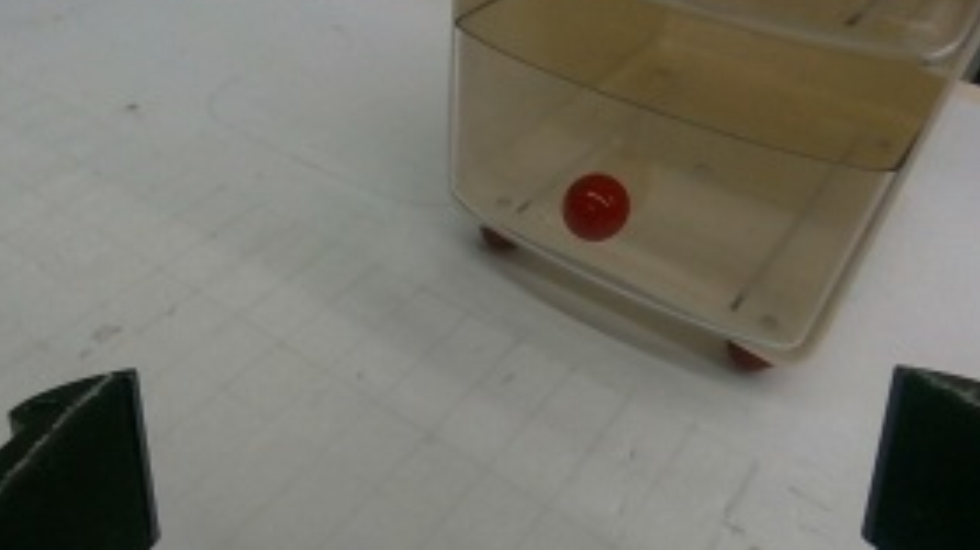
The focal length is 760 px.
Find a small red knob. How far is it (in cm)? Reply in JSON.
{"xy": [593, 204], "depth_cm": 19.3}
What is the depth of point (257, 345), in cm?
23.6
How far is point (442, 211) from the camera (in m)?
0.28
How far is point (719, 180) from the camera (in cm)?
18.4
